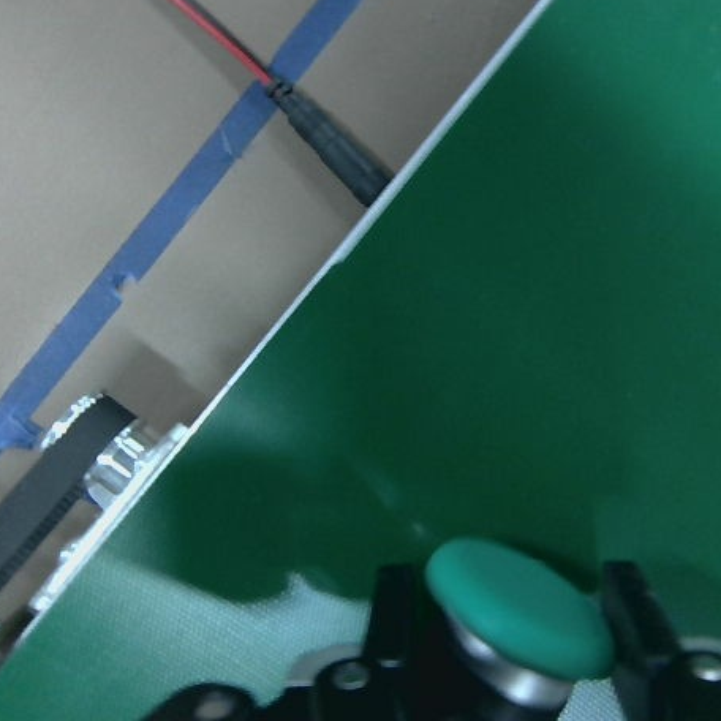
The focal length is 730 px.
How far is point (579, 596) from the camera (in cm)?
14.4
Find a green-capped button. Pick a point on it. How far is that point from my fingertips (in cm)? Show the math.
Where the fingertips would meet: pixel (505, 607), depth ≈ 16.0 cm
Green-capped button: pixel (492, 587), depth ≈ 13.8 cm
Ahead = object depth - fingertip depth = 13.8 - 16.0 = -2.2 cm
Right of the fingertips ≈ -0.4 cm
Down from the fingertips ≈ -1.2 cm
Distance = √(ahead² + right² + down²) = √((-2.2)² + (-0.4)² + (-1.2)²) = 2.5 cm
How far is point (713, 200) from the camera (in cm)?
16.3
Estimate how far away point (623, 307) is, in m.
0.161
